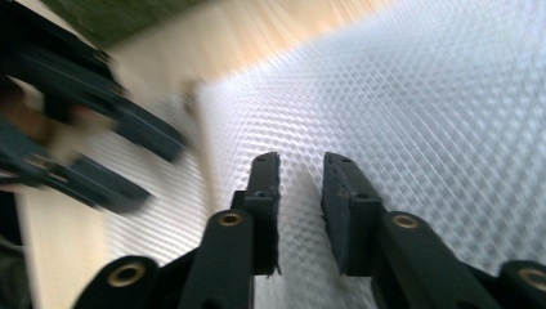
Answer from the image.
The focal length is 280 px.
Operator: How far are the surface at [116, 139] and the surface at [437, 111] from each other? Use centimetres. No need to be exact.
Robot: Somewhere around 21 cm.
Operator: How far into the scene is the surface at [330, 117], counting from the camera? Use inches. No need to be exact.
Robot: The camera is 7 in from the surface at [330, 117].
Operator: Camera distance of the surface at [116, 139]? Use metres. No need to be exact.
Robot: It's roughly 0.20 m from the lens.
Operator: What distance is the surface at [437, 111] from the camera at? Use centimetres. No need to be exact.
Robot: About 16 cm from the camera.
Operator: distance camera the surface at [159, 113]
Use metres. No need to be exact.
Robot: That's 0.20 m.
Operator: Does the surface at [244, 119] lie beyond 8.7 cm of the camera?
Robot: Yes
